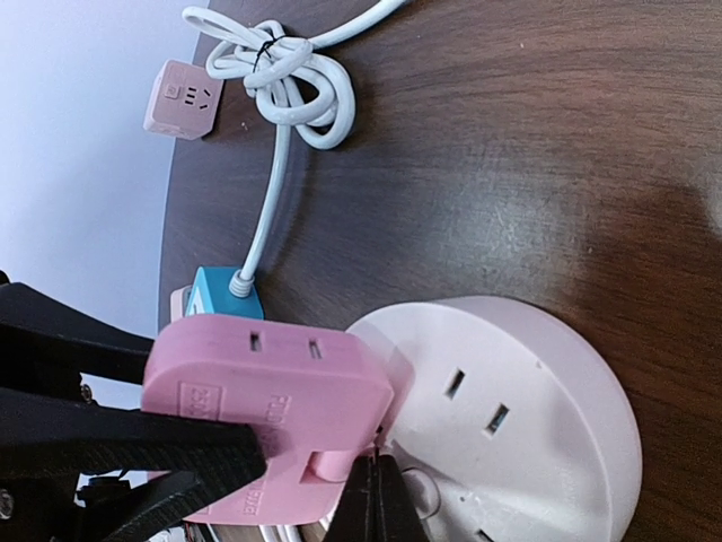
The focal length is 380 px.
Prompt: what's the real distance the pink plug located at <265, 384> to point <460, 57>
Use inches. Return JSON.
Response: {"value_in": 4.6}

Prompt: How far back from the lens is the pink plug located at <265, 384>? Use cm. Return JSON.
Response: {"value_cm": 6.9}

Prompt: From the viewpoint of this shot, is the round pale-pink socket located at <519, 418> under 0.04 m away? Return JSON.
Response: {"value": false}

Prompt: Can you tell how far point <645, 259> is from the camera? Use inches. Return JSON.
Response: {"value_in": 2.9}

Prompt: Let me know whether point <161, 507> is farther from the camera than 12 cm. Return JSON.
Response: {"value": false}

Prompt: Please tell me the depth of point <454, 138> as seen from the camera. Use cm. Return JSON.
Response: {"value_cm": 11.8}

